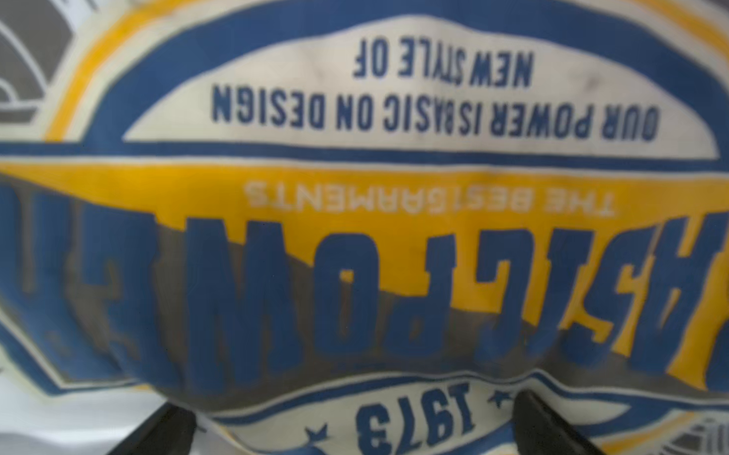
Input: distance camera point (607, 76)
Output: 0.078m.
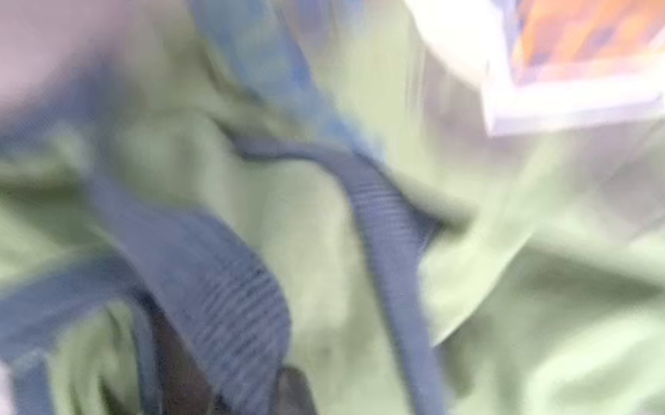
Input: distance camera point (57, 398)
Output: 0.215m.
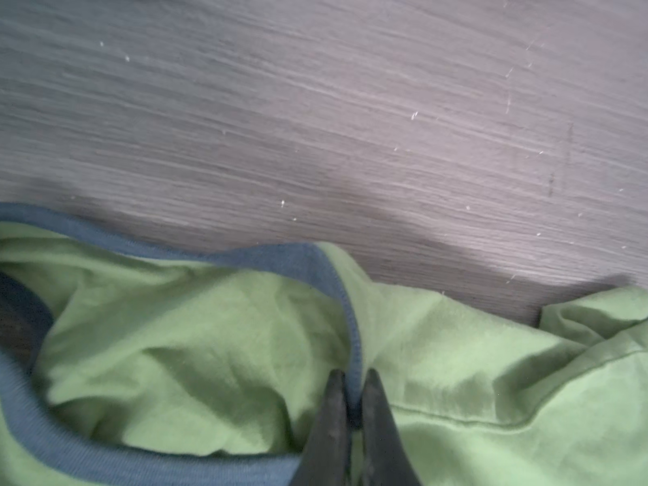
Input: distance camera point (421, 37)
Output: 0.190m.
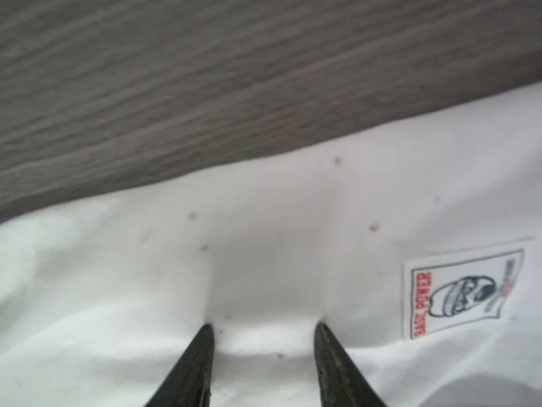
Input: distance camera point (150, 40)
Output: 0.069m.
